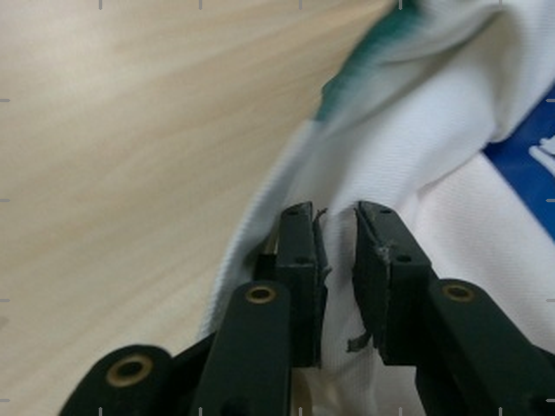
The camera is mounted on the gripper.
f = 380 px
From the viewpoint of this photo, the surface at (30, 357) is 16.2 centimetres away.
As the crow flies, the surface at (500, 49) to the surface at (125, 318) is 17.5 centimetres.
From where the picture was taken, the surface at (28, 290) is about 17.3 centimetres away.
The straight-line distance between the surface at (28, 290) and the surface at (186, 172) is 8.7 centimetres.
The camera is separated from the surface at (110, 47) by 23.1 centimetres.
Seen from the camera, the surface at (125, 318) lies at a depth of 16.9 centimetres.
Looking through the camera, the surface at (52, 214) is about 18.7 centimetres away.
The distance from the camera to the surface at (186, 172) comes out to 19.8 centimetres.
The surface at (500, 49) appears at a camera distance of 11.0 centimetres.
